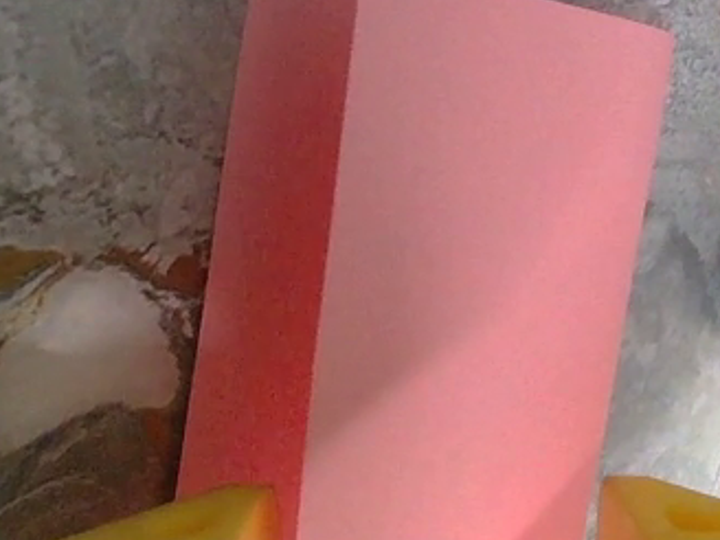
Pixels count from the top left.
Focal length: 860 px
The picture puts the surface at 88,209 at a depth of 3.0 inches.
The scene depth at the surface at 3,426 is 3.1 inches.
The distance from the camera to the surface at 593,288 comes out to 4.8 inches.
